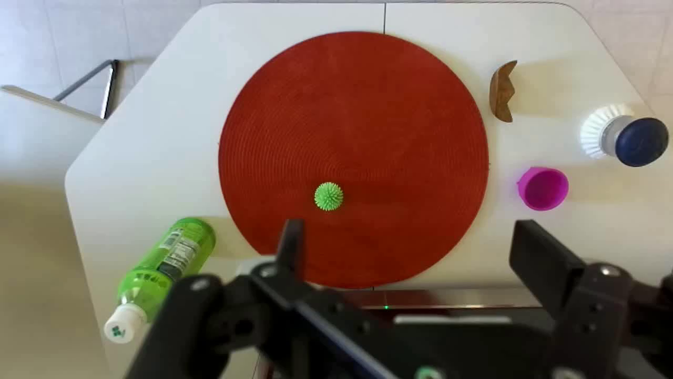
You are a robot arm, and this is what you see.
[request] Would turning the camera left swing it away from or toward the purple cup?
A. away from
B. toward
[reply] A.
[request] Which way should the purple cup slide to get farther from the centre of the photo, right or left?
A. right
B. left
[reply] A.
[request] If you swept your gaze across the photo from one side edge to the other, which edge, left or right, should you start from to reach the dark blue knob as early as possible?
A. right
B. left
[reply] A.
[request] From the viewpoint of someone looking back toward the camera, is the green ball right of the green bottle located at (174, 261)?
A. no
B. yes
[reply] A.
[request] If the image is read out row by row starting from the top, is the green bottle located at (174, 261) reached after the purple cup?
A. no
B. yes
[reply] B.
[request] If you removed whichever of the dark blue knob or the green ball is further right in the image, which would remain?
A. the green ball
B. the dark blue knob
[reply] A.
